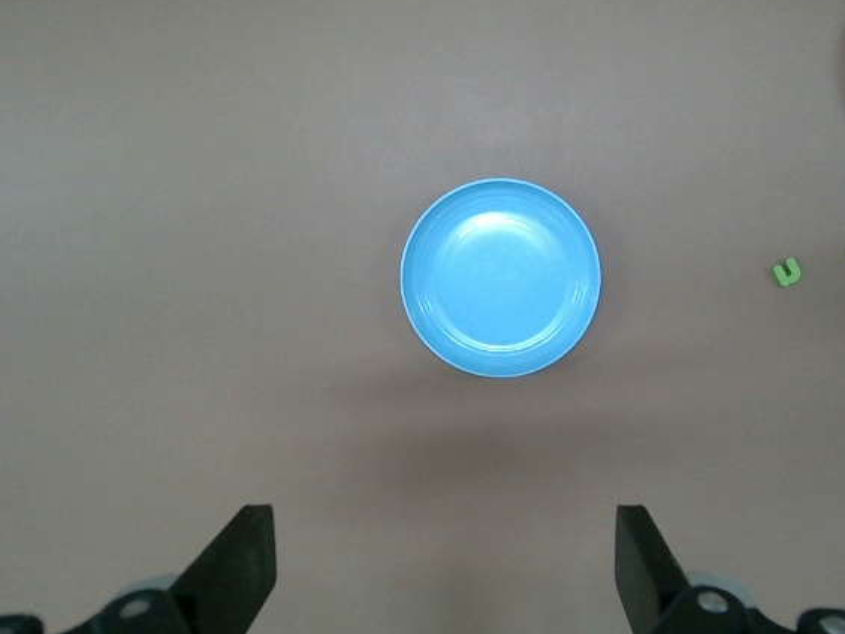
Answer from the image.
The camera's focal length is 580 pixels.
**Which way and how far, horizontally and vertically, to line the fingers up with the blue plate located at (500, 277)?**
Along its own axes, the gripper should go toward the blue plate located at (500, 277) by 2.7 cm to the right and 4.6 cm up.

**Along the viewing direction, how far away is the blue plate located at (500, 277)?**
Relative to the camera, the blue plate located at (500, 277) sits at a depth of 59.2 cm.

